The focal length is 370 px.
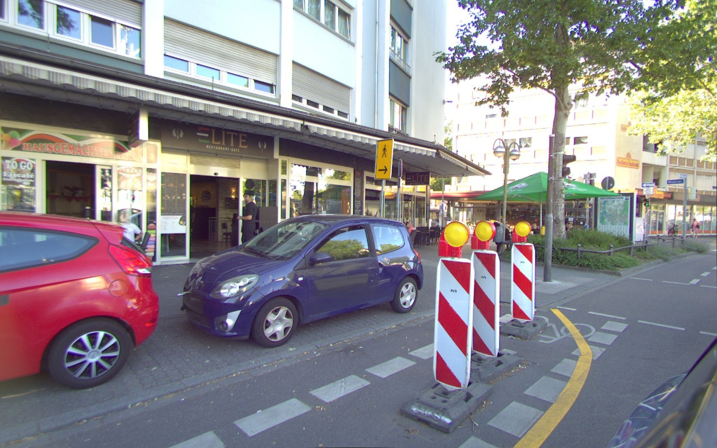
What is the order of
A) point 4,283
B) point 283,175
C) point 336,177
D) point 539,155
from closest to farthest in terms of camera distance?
1. point 4,283
2. point 283,175
3. point 336,177
4. point 539,155

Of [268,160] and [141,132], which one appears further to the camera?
[268,160]

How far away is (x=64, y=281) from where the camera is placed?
305cm

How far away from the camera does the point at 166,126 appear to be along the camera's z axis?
8.80m

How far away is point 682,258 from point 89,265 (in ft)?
56.6

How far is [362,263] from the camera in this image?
5.11 m

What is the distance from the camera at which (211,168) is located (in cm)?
1023

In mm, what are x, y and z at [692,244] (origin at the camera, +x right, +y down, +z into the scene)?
(14761, 1054, 16138)

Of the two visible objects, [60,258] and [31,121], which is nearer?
[60,258]

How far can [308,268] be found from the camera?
14.9ft

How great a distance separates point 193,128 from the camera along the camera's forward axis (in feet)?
30.2

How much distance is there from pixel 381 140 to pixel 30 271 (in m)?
6.93

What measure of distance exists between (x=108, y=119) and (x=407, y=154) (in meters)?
9.70

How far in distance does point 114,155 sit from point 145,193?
990mm

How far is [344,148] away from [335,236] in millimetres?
6657

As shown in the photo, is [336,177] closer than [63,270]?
No

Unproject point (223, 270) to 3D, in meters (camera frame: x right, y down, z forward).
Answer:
(-1.51, 0.56, 4.30)

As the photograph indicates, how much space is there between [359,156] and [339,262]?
9.48 meters

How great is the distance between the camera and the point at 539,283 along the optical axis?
26.5 ft

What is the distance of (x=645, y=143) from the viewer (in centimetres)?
3283

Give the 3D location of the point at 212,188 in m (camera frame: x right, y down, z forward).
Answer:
(-6.87, -1.48, 18.03)

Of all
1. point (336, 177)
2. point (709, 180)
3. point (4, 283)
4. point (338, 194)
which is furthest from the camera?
point (709, 180)

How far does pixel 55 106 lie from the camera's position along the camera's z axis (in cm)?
743
